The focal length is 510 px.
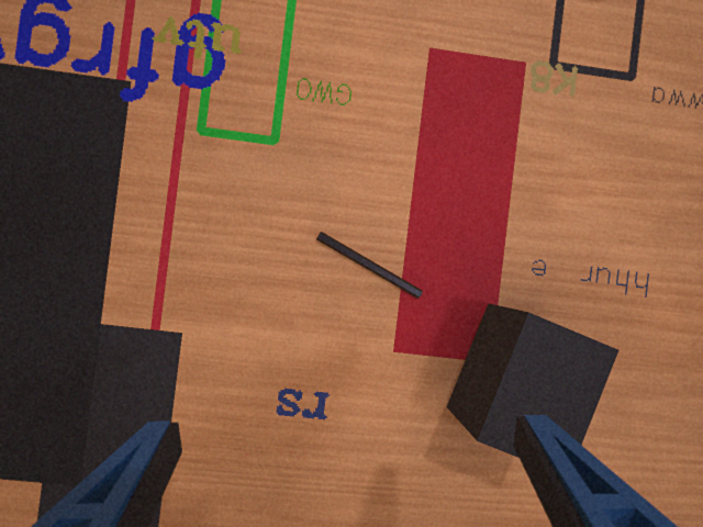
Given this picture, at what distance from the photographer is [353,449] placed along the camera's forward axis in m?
0.198

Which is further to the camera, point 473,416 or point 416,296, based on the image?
point 416,296

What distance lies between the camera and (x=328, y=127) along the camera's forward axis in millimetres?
198

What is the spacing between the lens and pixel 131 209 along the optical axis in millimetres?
193

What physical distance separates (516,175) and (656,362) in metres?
0.096

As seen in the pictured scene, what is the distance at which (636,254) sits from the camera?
206 millimetres

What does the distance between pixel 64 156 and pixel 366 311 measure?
129 mm

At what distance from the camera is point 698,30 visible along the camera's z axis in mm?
208

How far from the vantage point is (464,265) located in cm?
20.1

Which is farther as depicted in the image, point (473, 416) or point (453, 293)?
point (453, 293)

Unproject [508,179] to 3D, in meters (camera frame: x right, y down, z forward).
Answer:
(0.063, -0.034, 0.203)

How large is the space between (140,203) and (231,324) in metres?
0.058

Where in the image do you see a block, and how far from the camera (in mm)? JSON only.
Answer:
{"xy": [528, 377], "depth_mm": 163}

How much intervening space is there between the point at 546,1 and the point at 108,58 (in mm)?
174

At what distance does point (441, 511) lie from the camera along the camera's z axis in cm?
20.1

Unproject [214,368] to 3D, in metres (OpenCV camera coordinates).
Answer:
(-0.053, 0.040, 0.195)

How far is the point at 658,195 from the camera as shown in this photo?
207mm
